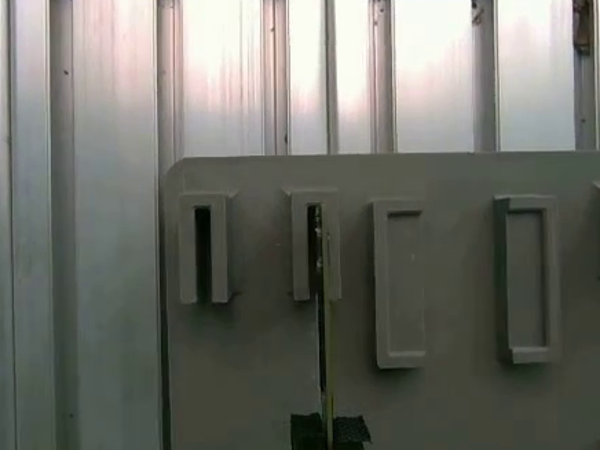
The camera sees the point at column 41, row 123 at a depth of 20.0 centimeters.
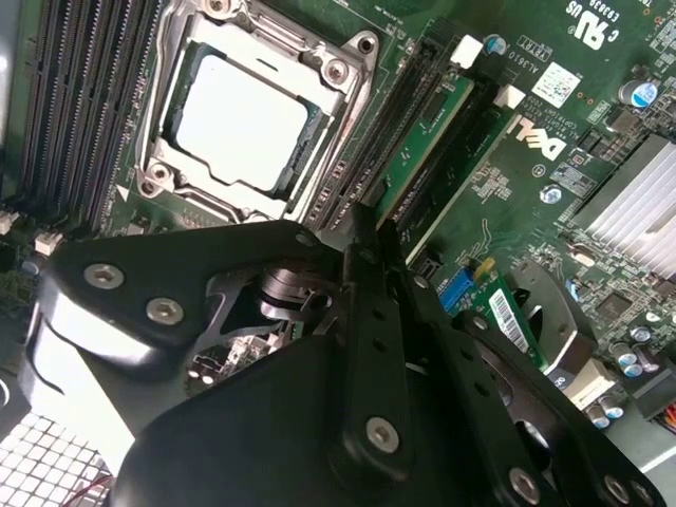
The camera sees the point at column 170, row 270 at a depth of 8.3 centimeters.
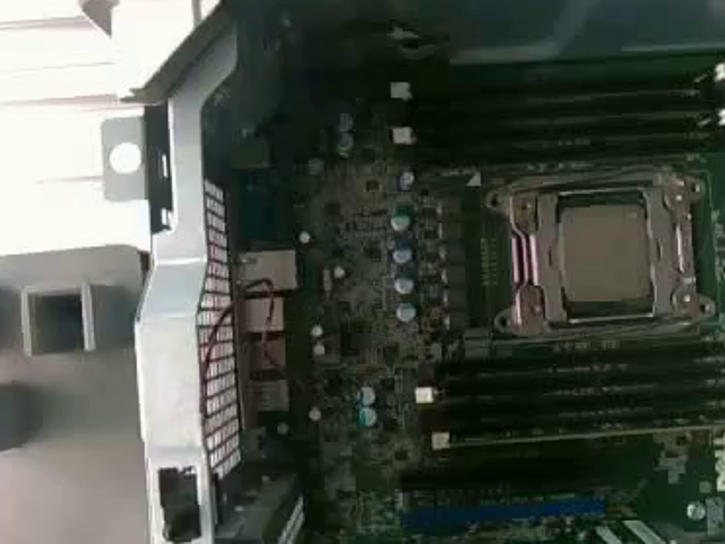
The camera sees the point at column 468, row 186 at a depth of 35.7 centimeters.
